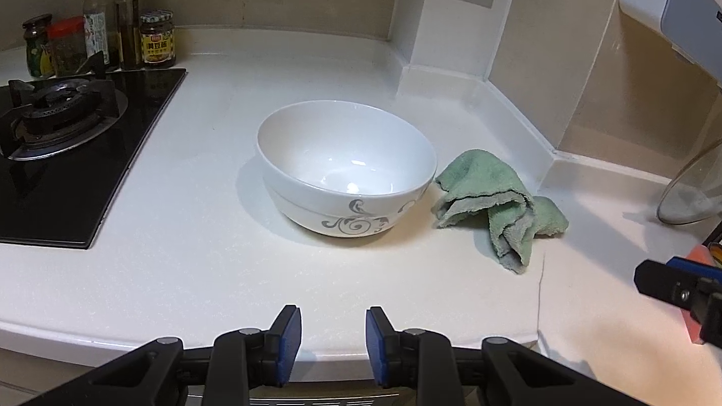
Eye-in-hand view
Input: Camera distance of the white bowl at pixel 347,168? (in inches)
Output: About 15.6 inches
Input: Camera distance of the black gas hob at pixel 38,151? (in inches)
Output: About 14.0 inches
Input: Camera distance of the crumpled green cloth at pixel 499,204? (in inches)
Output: About 12.7 inches
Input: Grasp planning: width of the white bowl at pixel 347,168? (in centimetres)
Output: About 14.7 centimetres
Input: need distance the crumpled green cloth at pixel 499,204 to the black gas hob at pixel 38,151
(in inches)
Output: About 20.9 inches
